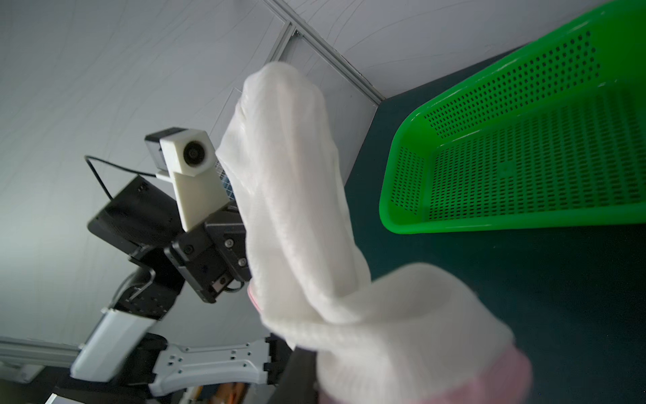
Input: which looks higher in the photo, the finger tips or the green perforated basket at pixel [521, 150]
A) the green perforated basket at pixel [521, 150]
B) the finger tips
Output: A)
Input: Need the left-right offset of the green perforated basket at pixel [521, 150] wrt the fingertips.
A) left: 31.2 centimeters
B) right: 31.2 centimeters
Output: B)
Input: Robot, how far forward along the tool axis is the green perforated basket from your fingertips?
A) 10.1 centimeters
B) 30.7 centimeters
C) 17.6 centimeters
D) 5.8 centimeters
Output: B)
